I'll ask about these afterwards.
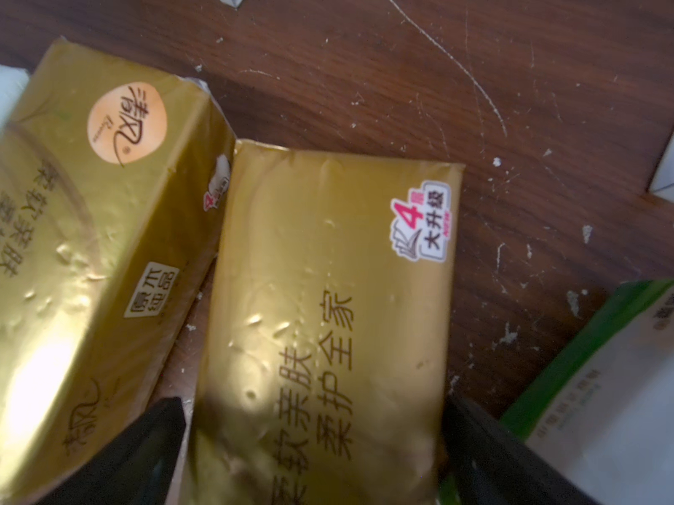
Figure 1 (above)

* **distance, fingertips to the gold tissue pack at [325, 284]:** 42 mm
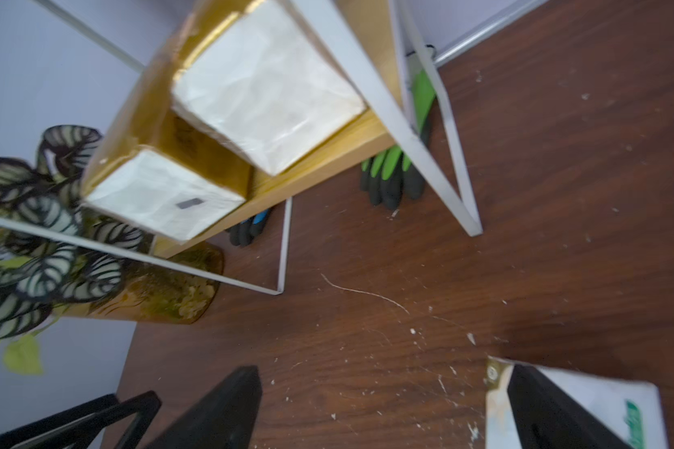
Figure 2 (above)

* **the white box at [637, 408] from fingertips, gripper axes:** Right 140 mm, down 58 mm, forward 28 mm
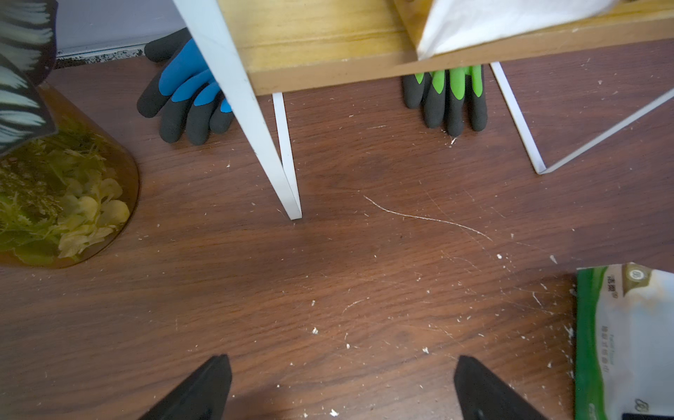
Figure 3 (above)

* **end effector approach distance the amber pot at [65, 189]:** 120 mm
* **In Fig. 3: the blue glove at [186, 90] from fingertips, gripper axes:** Left 161 mm, up 96 mm, forward 226 mm
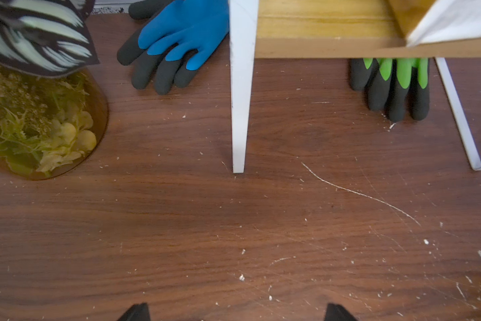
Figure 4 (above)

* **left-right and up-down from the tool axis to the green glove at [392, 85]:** Right 199 mm, up 61 mm
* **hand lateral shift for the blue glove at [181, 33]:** Left 63 mm
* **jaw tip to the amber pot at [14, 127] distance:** 226 mm
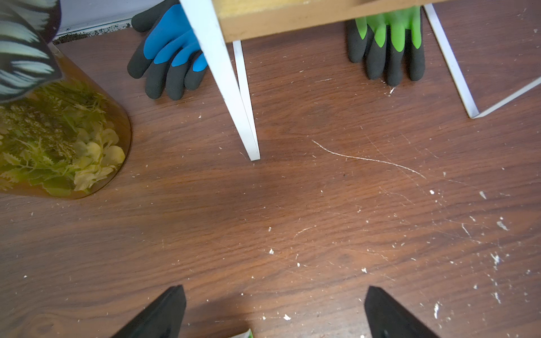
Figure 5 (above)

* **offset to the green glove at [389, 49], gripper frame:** Right 155 mm, up 122 mm, forward 233 mm
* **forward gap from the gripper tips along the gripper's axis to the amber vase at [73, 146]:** 126 mm
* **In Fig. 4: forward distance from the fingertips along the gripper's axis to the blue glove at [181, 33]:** 272 mm
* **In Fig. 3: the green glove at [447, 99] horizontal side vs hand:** Right
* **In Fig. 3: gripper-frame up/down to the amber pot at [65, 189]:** Up 28 mm
